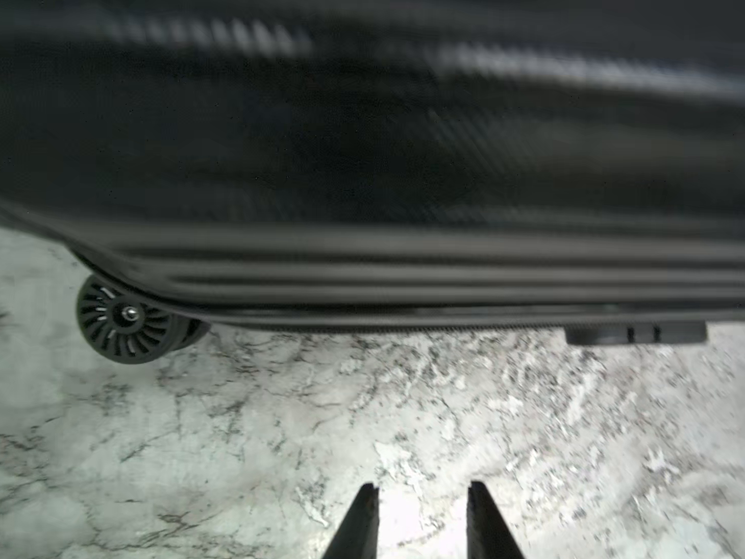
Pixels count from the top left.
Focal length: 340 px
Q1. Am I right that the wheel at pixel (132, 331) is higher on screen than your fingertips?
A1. Yes

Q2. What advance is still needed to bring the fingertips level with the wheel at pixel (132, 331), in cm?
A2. 9.8cm

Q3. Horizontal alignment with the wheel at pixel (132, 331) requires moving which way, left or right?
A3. Left

